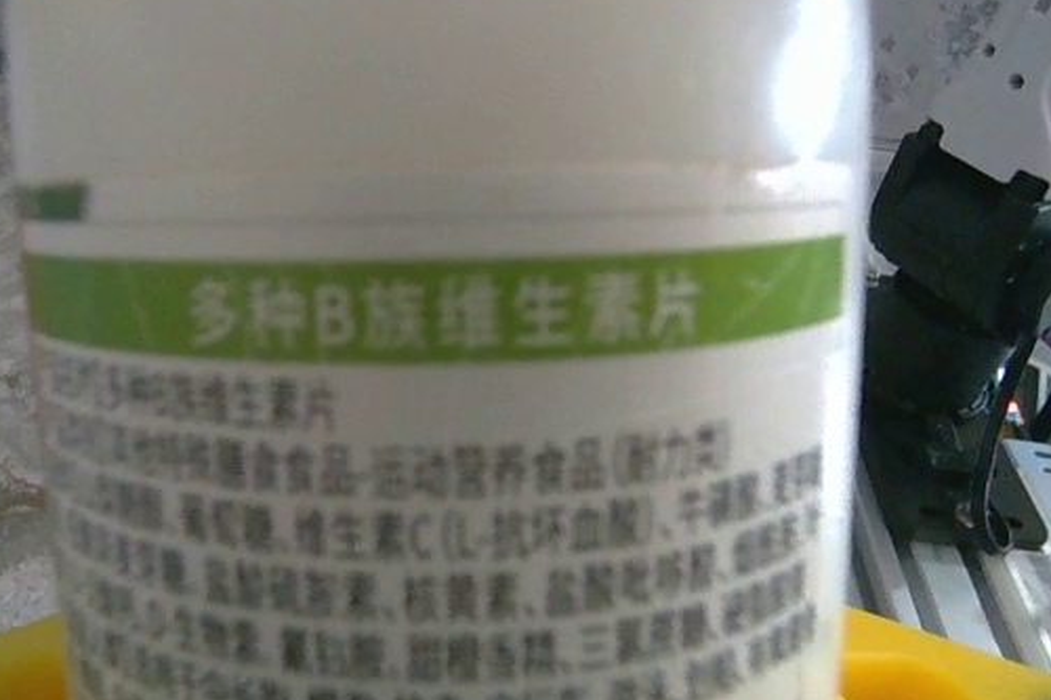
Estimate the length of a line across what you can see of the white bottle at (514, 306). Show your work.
Real size ≈ 5.3 cm
Edges: (28, 306), (860, 306)
Apparent size = 860 − 28 = 832 px
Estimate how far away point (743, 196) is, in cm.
4.6
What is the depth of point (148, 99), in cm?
4.4
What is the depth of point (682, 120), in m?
0.044
